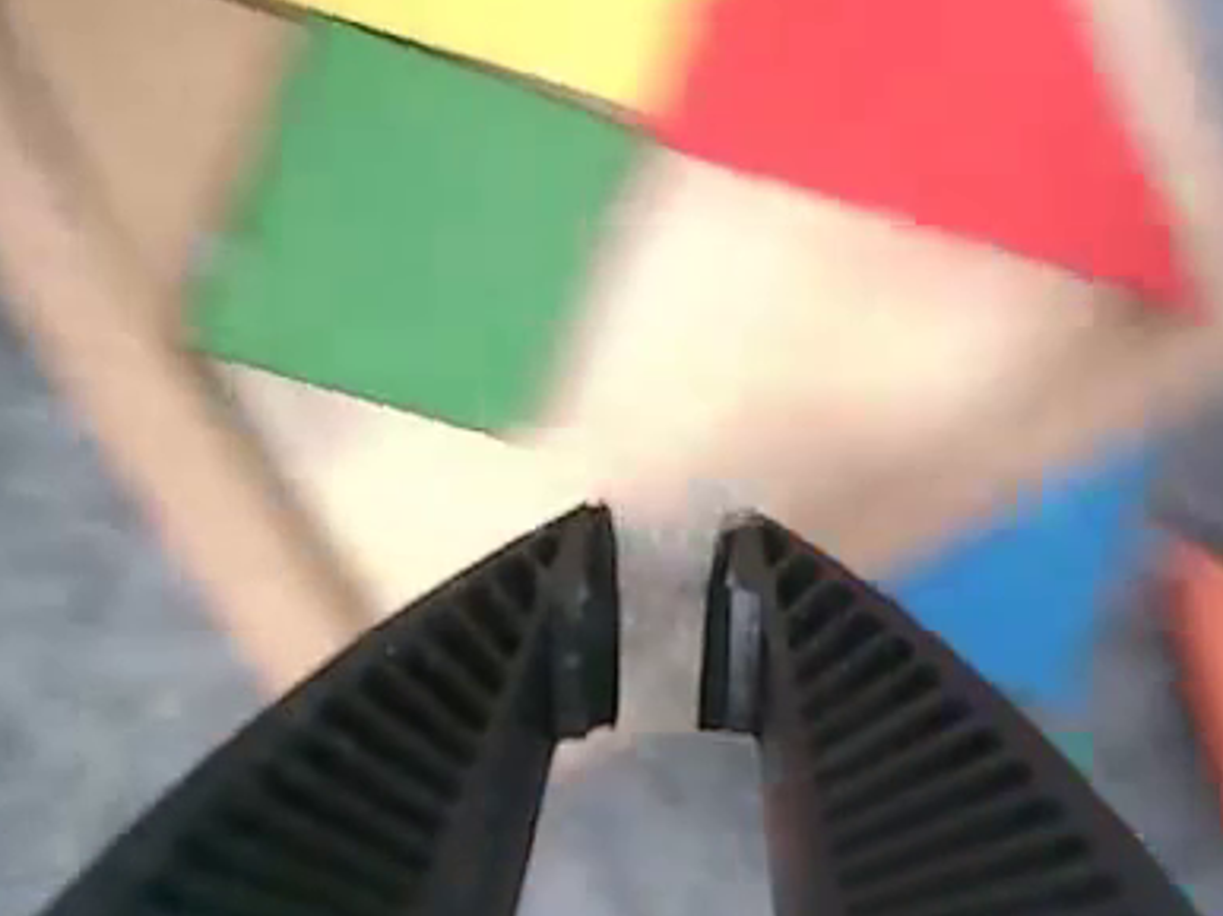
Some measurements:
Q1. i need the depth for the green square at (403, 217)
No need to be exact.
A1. The depth is 15 centimeters.

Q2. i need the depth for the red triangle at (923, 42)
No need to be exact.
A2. The depth is 15 centimeters.

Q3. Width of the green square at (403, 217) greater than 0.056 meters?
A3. no

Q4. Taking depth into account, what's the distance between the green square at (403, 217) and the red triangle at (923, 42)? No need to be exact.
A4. Just about 6 centimeters.

